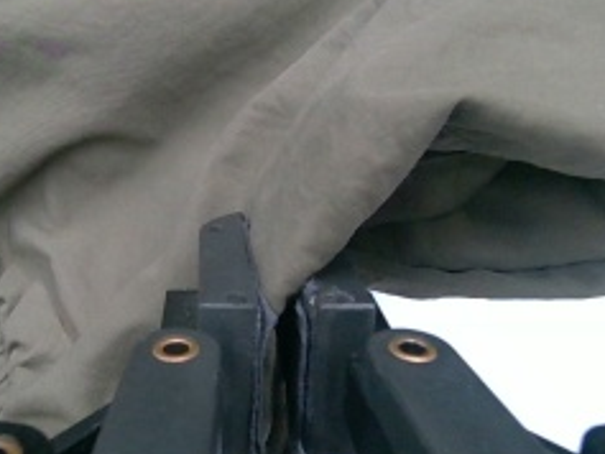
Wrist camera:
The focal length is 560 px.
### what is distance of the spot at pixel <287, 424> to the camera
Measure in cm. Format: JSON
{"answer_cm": 8.9}

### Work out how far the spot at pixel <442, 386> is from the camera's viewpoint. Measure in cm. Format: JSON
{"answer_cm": 6.5}

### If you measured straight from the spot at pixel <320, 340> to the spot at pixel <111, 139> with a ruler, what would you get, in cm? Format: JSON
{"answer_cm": 10.6}

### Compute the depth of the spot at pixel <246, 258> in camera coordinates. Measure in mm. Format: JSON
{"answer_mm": 89}

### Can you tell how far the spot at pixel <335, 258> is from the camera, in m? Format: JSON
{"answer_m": 0.094}

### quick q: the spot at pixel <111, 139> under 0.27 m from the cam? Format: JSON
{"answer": true}

